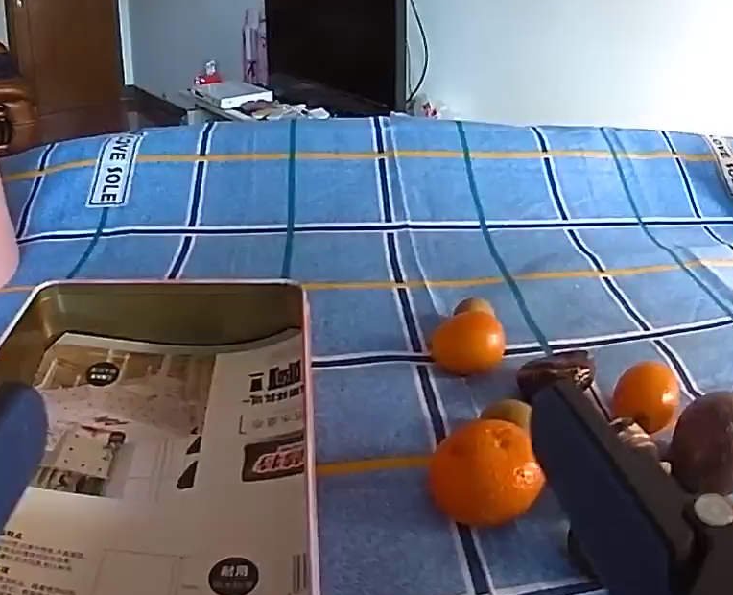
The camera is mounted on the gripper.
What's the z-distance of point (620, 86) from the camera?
~130.2cm
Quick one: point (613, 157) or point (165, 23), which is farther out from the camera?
point (165, 23)
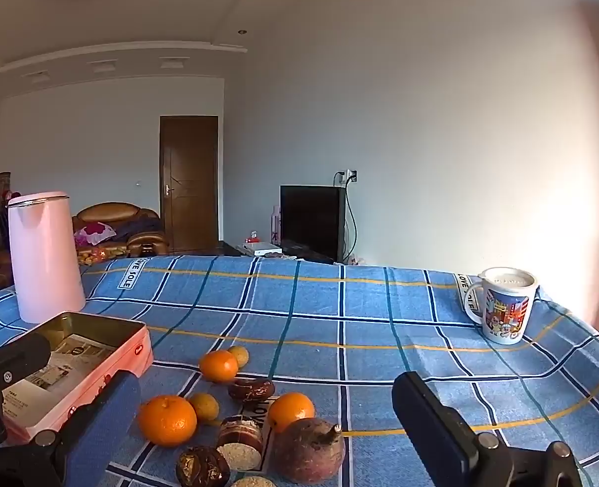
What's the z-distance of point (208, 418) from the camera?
~21.6cm
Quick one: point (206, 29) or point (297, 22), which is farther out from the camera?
point (206, 29)
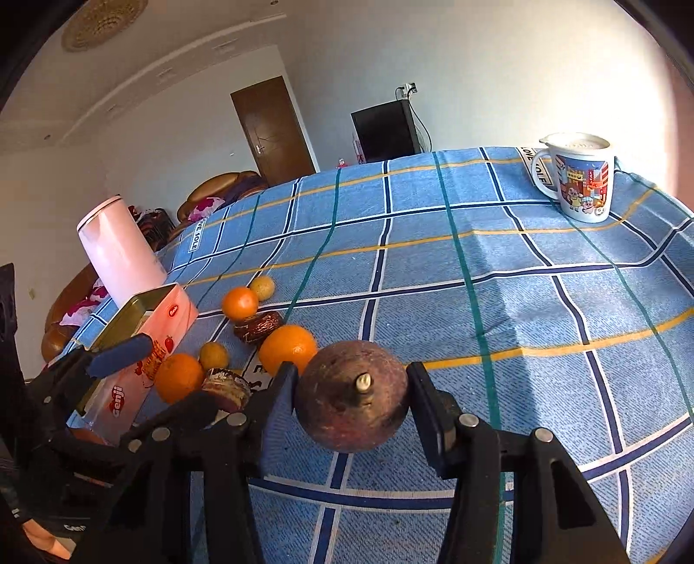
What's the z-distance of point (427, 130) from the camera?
~137.8cm
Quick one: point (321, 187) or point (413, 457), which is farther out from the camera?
point (321, 187)
